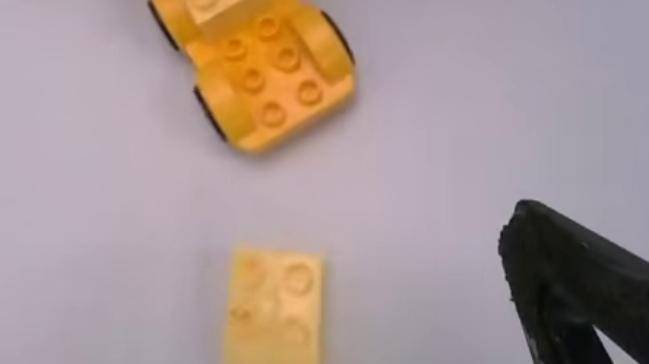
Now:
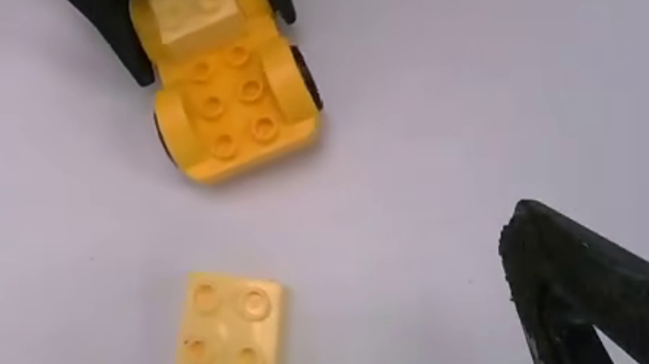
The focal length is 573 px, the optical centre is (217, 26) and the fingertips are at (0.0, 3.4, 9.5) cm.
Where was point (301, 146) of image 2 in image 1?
[340, 106]
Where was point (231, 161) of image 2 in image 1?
[279, 127]
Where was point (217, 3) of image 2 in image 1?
out of view
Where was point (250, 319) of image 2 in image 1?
[294, 293]
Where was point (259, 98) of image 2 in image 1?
[296, 64]
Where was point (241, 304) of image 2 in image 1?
[286, 279]
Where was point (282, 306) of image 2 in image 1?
[324, 279]
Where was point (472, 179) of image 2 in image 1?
[501, 154]
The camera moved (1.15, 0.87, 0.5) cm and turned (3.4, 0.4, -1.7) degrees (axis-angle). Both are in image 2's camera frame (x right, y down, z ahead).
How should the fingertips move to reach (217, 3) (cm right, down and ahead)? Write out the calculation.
Match in image 1: out of view, so can't triangulate
Depth by eye ≈ 22.3 cm
Right of the camera = (x - centre x) * depth / focal length = (217 - 217) * 22.3 / 573 = 0.0 cm
Down from the camera = (y - centre y) * depth / focal length = (3 - 26) * 22.3 / 573 = -0.9 cm
From the fingertips = (right, down, depth) - fingertips = (0.0, -0.9, 22.3) - (0.0, 3.4, 9.5) = (0.0, -4.3, 12.8) cm
Would the fingertips close on that exact spot? no
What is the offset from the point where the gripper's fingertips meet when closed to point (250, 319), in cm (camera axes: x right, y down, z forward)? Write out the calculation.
Match in image 1: (294, 293)
Lens distortion: small
With the camera's turn undone = (294, 293) rotated by (-3.4, -0.4, 1.7) degrees = (284, 338)
Disparity in x = 284 - 250 = 34 px
Pixels from centre = 284 - 217 = 67 px
Depth = (focal length * move right - pixels from centre * move ahead) / disparity = (573 * 1.15 - 67 * 0.5) / 34 = (658.95 - 33.5) / 34 = 625.45 / 34 = 18.4 cm
Right of the camera = (x - centre x) * depth / focal length = (250 - 217) * 18.4 / 573 = 1.1 cm
Down from the camera = (y - centre y) * depth / focal length = (319 - 26) * 18.4 / 573 = 9.4 cm
From the fingertips = (right, down, depth) - fingertips = (1.1, 9.4, 18.4) - (0.0, 3.4, 9.5) = (1.1, 6.0, 8.9) cm
Would the fingertips close on that exact spot? no
